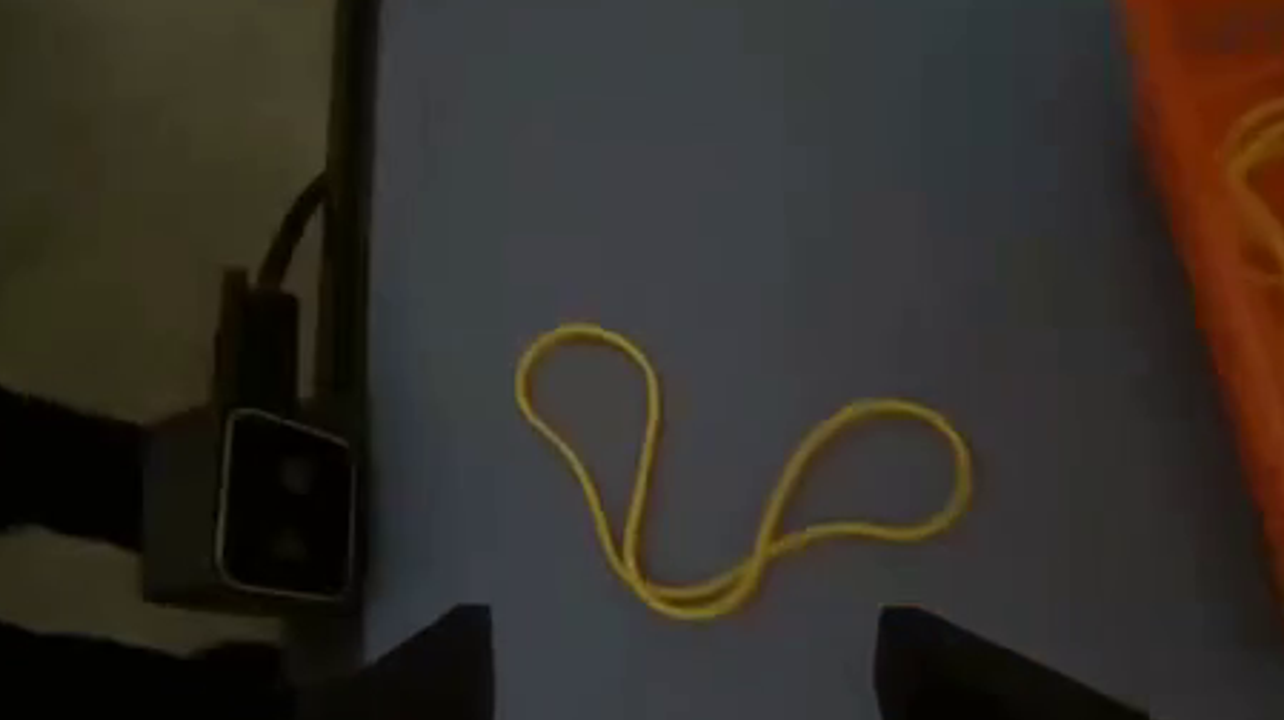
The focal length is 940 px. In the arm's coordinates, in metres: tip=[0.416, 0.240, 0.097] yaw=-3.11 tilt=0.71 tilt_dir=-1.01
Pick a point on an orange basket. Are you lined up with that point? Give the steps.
Orange basket: pixel (1233, 21)
Going straight down, the gripper lands at: (846, 674)
Offset right in the picture ≈ 0.083 m
Offset up in the picture ≈ 0.119 m
Picture right, in the arm's axes = (cos(yaw), sin(yaw)) = (cos(-3.11), sin(-3.11)) = (-1.000, -0.032)
Picture up, in the arm's axes = (-sin(yaw), cos(yaw)) = (0.032, -1.000)
Move = offset right × picture right + offset up × picture up = 0.083 × (-1.000, -0.032) + 0.119 × (0.032, -1.000) = (-0.079, -0.122) m
New position = tip + move = (0.416, 0.240) + (-0.079, -0.122) = (0.337, 0.118) m
Length of the move = √((-0.079)² + (-0.122)²) = 0.145 m
Lined up (within 0.02 m)? 0.145 ≥ 0.02, so no
